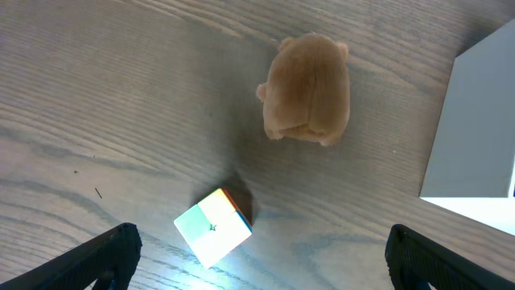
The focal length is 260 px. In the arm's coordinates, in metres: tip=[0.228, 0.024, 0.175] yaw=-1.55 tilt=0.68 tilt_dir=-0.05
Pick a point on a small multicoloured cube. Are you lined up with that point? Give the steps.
Small multicoloured cube: pixel (213, 225)
Spot straight below the gripper: (248, 215)
Error right in the picture ≈ -0.031 m
Error up in the picture ≈ -0.007 m
Picture right, in the arm's axes = (cos(yaw), sin(yaw)) = (cos(-1.55), sin(-1.55)) = (0.021, -1.000)
Picture up, in the arm's axes = (-sin(yaw), cos(yaw)) = (1.000, 0.021)
Move = error right × picture right + error up × picture up = -0.031 × (0.021, -1.000) + (-0.007) × (1.000, 0.021) = (-0.008, 0.031) m
New position = tip + move = (0.228, 0.024) + (-0.008, 0.031) = (0.220, 0.055) m
Length of the move = √((-0.008)² + 0.031²) = 0.032 m
Lined up (within 0.02 m)? 0.032 ≥ 0.02, so no
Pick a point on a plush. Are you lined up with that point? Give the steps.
Plush: pixel (302, 93)
Spot straight below the gripper: (248, 215)
Error right in the picture ≈ 0.044 m
Error up in the picture ≈ 0.105 m
Picture right, in the arm's axes = (cos(yaw), sin(yaw)) = (cos(-1.55), sin(-1.55)) = (0.021, -1.000)
Picture up, in the arm's axes = (-sin(yaw), cos(yaw)) = (1.000, 0.021)
Move = error right × picture right + error up × picture up = 0.044 × (0.021, -1.000) + 0.105 × (1.000, 0.021) = (0.106, -0.042) m
New position = tip + move = (0.228, 0.024) + (0.106, -0.042) = (0.334, -0.018) m
Length of the move = √(0.106² + (-0.042)²) = 0.114 m
Lined up (within 0.02 m)? 0.114 ≥ 0.02, so no
